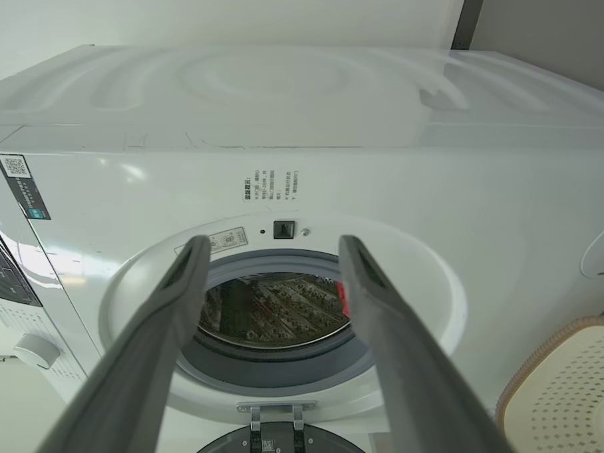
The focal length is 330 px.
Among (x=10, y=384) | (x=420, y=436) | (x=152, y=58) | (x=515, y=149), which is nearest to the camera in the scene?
(x=420, y=436)

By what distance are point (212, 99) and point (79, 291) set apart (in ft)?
0.865

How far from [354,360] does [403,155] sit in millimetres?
376

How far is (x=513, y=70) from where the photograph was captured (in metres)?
0.582

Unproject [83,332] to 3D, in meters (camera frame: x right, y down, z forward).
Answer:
(-0.279, 0.137, 0.386)

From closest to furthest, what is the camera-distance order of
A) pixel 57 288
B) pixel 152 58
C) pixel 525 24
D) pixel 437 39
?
pixel 57 288, pixel 152 58, pixel 525 24, pixel 437 39

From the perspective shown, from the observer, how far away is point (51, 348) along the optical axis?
1.319ft

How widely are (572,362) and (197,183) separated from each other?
516 mm

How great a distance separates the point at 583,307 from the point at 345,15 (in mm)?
705

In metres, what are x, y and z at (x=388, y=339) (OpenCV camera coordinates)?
(0.020, 0.026, 0.077)

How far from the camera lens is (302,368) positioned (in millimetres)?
593

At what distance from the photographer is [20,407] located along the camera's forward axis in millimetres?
1160

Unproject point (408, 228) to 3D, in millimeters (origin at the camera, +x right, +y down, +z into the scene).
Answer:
(104, 2, 331)

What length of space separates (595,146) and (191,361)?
0.554 metres

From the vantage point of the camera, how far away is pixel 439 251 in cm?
35.5

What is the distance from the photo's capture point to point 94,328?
38.1cm

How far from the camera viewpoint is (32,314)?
14.29 inches

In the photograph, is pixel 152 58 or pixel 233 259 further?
pixel 152 58

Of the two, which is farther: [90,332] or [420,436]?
[90,332]

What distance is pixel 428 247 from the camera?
35.0cm

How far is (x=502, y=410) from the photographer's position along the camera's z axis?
0.510 metres

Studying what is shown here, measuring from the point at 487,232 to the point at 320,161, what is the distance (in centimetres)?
19.7

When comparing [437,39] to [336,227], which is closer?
[336,227]
